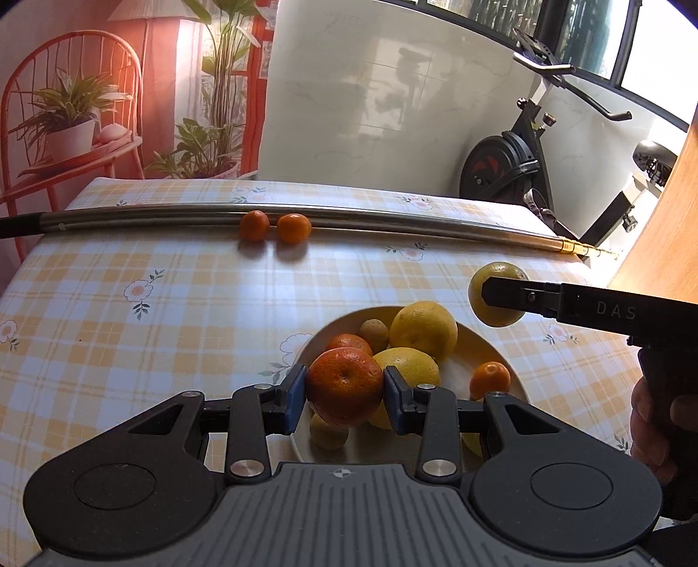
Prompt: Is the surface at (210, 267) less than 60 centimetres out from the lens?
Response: Yes.

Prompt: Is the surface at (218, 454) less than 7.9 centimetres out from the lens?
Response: No.

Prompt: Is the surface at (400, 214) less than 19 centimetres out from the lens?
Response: No.

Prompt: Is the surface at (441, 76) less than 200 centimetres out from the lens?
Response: Yes.

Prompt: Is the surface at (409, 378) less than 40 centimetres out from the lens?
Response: Yes.

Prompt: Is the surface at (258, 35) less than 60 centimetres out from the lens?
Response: No.

